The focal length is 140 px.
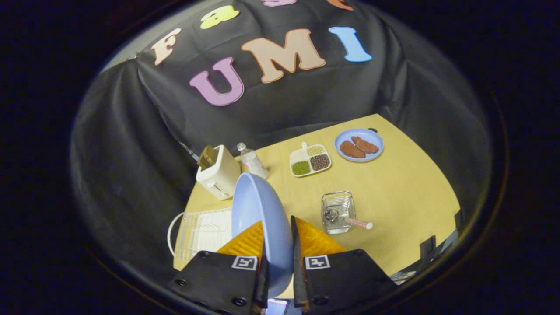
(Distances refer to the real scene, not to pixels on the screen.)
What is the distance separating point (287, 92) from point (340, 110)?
33.2cm

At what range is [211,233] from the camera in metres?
0.44

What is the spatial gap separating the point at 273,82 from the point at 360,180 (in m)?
0.69

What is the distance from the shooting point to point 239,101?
747 mm

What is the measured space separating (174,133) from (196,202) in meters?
0.59

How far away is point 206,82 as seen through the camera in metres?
0.63

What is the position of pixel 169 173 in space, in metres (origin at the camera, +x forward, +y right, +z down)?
(0.681, -0.709, 0.071)

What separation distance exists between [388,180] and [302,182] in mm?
318

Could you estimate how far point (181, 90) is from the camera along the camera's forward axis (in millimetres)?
621

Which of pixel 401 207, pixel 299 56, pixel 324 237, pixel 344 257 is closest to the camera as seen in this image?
pixel 344 257

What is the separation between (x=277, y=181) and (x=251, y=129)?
49.6cm

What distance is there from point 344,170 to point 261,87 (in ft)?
2.13

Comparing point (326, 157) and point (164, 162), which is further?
point (164, 162)

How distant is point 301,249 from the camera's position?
0.08 metres

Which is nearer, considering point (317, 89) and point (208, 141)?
point (317, 89)

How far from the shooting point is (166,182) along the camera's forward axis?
24.94 inches

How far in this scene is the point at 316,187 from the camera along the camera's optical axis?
0.48 metres

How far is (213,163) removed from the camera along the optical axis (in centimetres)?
54.9

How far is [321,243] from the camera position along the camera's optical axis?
89 millimetres

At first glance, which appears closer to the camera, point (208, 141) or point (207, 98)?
point (207, 98)

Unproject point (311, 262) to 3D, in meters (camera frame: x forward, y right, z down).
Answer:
(0.062, 0.016, 0.065)

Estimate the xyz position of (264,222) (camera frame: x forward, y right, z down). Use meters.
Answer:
(0.096, -0.014, 0.050)

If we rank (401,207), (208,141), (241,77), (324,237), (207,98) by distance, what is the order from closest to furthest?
1. (324,237)
2. (401,207)
3. (241,77)
4. (207,98)
5. (208,141)
